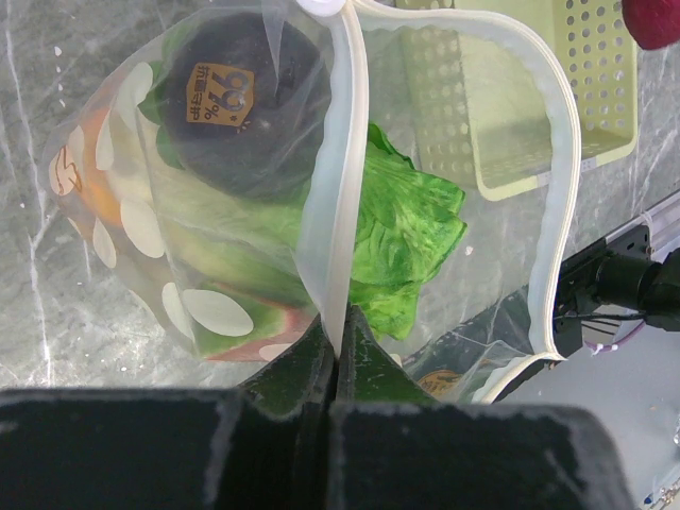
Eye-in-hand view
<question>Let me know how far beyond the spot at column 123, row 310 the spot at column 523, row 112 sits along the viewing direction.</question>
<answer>13.5 centimeters</answer>
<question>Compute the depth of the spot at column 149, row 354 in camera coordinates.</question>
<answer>33.9 centimeters</answer>
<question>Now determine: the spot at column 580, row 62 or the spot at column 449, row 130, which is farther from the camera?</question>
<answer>the spot at column 580, row 62</answer>
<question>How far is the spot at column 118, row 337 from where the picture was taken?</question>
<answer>32.8 centimeters</answer>
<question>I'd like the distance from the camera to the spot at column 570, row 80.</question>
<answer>46.2 centimeters</answer>
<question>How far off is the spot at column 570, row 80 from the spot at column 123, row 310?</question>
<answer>46.8 centimeters</answer>
